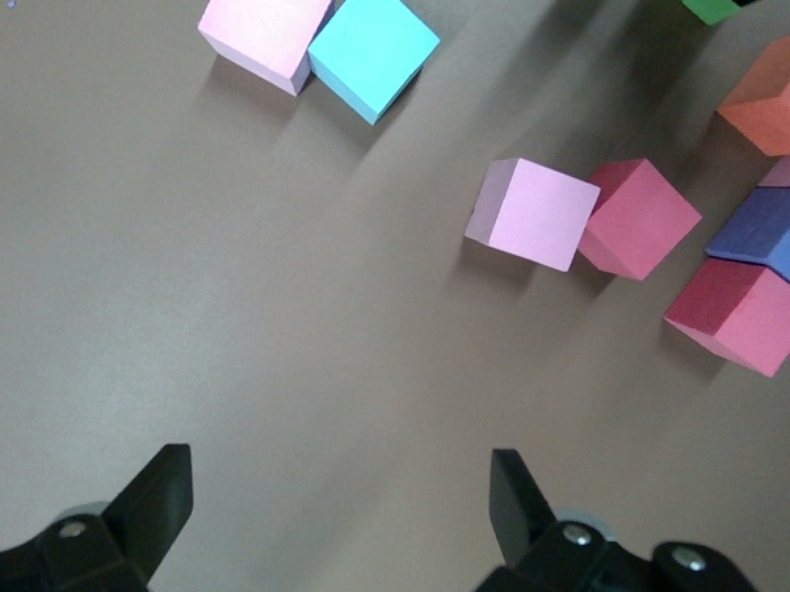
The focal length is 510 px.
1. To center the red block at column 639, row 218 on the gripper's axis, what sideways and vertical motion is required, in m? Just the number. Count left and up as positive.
(-0.188, +0.090)
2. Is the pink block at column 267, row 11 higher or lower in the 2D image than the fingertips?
higher
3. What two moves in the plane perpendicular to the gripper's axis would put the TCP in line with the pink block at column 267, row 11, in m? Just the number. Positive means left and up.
(+0.054, +0.213)
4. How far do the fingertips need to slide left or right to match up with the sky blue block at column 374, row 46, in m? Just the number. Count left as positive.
-0.010
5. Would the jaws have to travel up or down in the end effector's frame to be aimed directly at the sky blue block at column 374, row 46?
up
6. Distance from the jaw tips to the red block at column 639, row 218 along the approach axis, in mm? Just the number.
184
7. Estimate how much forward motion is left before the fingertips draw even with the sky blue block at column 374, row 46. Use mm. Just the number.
164
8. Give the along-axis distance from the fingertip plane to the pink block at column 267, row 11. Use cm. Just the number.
16.0
